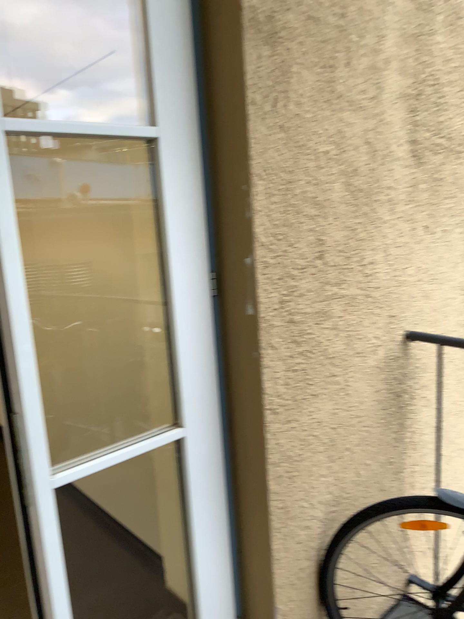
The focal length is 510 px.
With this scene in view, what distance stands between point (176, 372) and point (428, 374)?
1.07 meters

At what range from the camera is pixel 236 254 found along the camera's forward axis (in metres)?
1.37

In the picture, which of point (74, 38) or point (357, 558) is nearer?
point (357, 558)

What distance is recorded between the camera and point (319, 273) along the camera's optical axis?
1.50m

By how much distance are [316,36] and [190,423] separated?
1112 millimetres

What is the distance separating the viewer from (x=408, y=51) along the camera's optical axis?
1.69m

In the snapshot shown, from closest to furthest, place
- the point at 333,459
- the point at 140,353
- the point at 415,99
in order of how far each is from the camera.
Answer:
the point at 333,459 → the point at 415,99 → the point at 140,353

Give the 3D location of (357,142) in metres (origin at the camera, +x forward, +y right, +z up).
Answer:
(1.56, 0.39, 0.49)

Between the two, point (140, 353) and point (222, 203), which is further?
point (140, 353)

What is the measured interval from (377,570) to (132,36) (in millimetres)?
1929

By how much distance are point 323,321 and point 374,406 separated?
1.41ft

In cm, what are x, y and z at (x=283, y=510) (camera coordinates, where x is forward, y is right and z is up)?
(149, 15, -60)

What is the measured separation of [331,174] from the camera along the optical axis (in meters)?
1.50

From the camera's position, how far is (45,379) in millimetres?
2953

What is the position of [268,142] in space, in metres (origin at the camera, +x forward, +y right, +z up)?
(1.33, 0.10, 0.41)

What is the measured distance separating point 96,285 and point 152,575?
1.27 m

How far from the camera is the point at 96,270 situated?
2293 mm

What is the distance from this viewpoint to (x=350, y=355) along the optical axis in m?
1.64

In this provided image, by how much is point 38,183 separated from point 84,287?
658mm

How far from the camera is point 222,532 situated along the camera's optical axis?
1543 millimetres

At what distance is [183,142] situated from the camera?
1325 millimetres

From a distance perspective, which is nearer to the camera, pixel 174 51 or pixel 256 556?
pixel 174 51

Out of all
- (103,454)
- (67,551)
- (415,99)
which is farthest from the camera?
(67,551)
